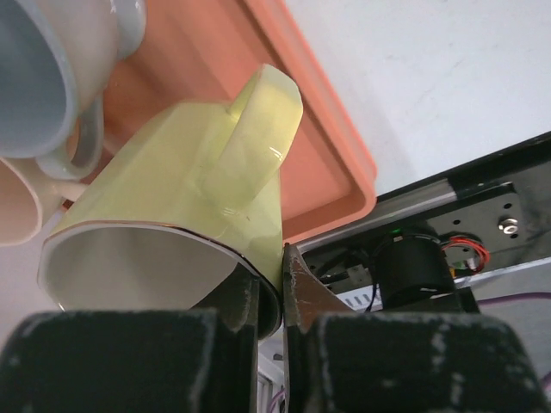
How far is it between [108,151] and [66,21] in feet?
0.470

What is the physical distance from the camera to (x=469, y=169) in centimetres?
27.0

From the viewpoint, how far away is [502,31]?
20.1 cm

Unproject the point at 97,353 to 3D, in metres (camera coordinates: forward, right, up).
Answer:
(0.032, -0.018, -0.014)

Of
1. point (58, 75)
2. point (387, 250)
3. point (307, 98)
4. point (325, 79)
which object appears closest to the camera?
point (58, 75)

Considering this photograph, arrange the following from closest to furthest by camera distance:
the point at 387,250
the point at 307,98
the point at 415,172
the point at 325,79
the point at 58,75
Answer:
the point at 58,75
the point at 307,98
the point at 325,79
the point at 415,172
the point at 387,250

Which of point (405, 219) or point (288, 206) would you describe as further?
point (405, 219)

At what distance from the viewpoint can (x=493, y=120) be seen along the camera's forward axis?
239mm

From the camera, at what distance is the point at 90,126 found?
0.583 ft

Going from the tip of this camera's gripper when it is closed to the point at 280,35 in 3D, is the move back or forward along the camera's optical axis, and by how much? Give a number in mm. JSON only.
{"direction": "forward", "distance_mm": 28}

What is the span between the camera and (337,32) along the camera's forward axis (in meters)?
0.208

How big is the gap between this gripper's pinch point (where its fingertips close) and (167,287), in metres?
0.055

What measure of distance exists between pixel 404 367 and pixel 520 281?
1.334ft

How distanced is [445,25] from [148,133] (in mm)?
186

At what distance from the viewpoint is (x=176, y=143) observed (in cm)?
12.4

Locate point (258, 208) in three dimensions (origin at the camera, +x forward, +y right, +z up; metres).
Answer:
(0.117, -0.007, 0.000)

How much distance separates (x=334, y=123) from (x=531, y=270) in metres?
0.281

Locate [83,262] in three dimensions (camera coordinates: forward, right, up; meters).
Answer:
(0.128, -0.075, -0.021)

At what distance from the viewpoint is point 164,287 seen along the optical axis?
0.158 meters

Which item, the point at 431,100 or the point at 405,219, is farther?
the point at 405,219

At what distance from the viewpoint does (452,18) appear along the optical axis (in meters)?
0.198

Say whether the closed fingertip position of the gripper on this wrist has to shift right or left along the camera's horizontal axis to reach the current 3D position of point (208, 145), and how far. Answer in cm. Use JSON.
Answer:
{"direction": "left", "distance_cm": 2.4}

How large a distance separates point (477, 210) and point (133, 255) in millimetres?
275

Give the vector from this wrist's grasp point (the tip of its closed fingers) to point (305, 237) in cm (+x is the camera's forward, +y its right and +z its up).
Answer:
(12.8, 2.4, -0.6)

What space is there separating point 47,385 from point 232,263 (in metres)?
0.126

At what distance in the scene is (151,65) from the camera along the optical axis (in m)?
0.213

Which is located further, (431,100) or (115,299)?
(431,100)
